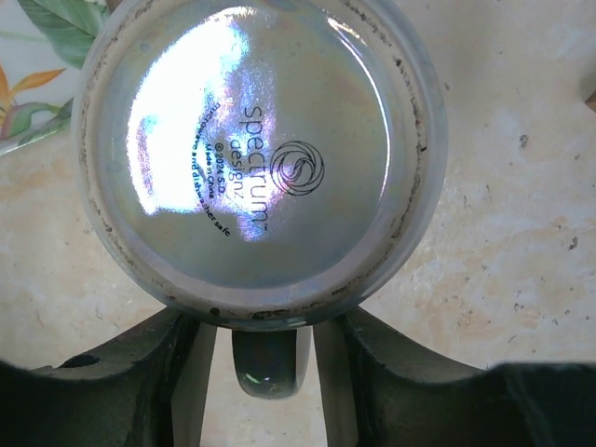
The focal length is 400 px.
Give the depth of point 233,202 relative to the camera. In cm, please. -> 8.5 centimeters
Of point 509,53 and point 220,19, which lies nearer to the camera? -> point 220,19
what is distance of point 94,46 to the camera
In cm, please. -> 8.5 centimeters
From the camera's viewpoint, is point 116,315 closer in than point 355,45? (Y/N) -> N
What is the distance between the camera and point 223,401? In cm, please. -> 23.3 centimeters
